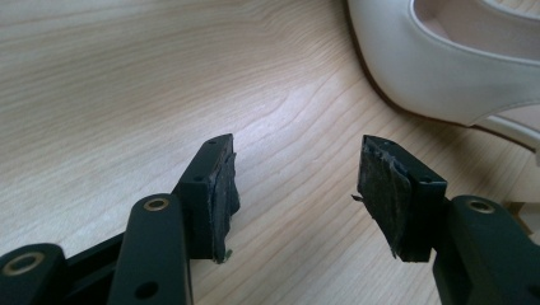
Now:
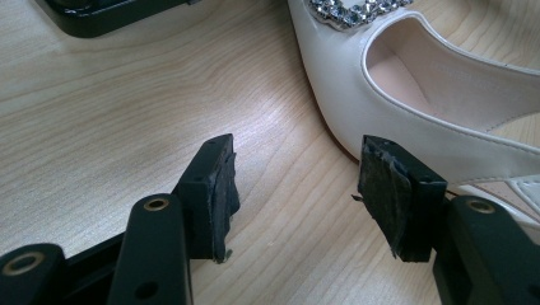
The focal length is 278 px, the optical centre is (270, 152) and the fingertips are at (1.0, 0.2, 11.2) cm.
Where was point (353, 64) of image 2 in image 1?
[400, 8]
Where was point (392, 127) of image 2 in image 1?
[434, 64]
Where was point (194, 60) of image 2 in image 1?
[251, 2]
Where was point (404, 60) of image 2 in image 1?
[444, 22]
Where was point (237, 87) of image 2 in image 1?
[288, 29]
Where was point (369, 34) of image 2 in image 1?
out of view
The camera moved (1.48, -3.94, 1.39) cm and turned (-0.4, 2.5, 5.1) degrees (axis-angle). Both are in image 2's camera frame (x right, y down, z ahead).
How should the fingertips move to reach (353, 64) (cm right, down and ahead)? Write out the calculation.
Same point in image 1: (400, 8)
Lens distortion: small
With the camera's turn undone = (400, 8) rotated by (0.4, -2.5, -5.1) degrees = (373, -2)
Parallax in y = -2 - 64 = -66 px
Pixels from centre = -2 - 152 = -154 px
Depth = (focal length · move down - pixels from centre · move ahead) / parallax = (278 · (-3.94) - (-154) · 1.39) / (-66) = (-1095.32 - (-214.06)) / (-66) = -881.26 / (-66) = 13.4 cm
Right of the camera = (x - centre x) · depth / focal length = (353 - 270) · 13.4 / 278 = 4.0 cm
Down from the camera = (y - centre y) · depth / focal length = (64 - 152) · 13.4 / 278 = -4.2 cm
Offset = (right, down, depth) - fingertips = (4.0, -4.2, 13.4) - (1.0, 0.2, 11.2) = (3.0, -4.4, 2.2) cm
Would the fingertips close on that exact spot? no
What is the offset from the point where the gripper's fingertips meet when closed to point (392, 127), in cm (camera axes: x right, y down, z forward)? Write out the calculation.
Same point in image 1: (434, 64)
Lens distortion: small
With the camera's turn undone = (434, 64) rotated by (0.4, -2.5, -5.1) degrees = (410, 51)
Parallax in y = 51 - 127 = -76 px
Pixels from centre = 51 - 152 = -101 px
Depth = (focal length · move down - pixels from centre · move ahead) / parallax = (278 · (-3.94) - (-101) · 1.39) / (-76) = (-1095.32 - (-140.39)) / (-76) = -954.93 / (-76) = 12.6 cm
Right of the camera = (x - centre x) · depth / focal length = (392 - 270) · 12.6 / 278 = 5.5 cm
Down from the camera = (y - centre y) · depth / focal length = (127 - 152) · 12.6 / 278 = -1.1 cm
Offset = (right, down, depth) - fingertips = (5.5, -1.1, 12.6) - (1.0, 0.2, 11.2) = (4.5, -1.3, 1.4) cm
Would the fingertips close on that exact spot? no
